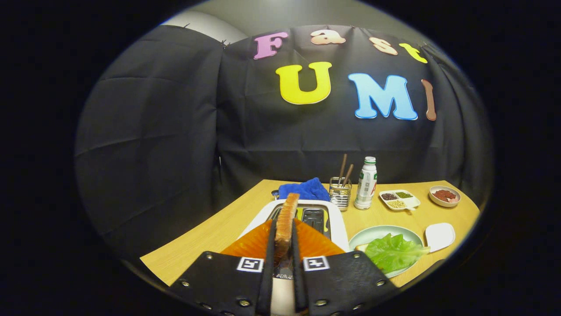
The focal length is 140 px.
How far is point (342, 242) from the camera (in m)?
0.12
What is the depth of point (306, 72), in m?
0.62
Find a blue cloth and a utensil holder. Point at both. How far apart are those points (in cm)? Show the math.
Blue cloth: at (310, 189), depth ≈ 49.7 cm
Utensil holder: at (339, 192), depth ≈ 46.1 cm
Offset in the image plane ≈ 9.9 cm
Depth offset = 49.7 − 46.1 = 3.6 cm
Total distance = √(offset in the image plane² + depth offset²) = √(9.9² + 3.6²) = 10.5 cm
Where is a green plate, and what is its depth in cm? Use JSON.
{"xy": [377, 231], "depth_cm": 28.1}
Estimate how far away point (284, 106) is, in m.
0.70
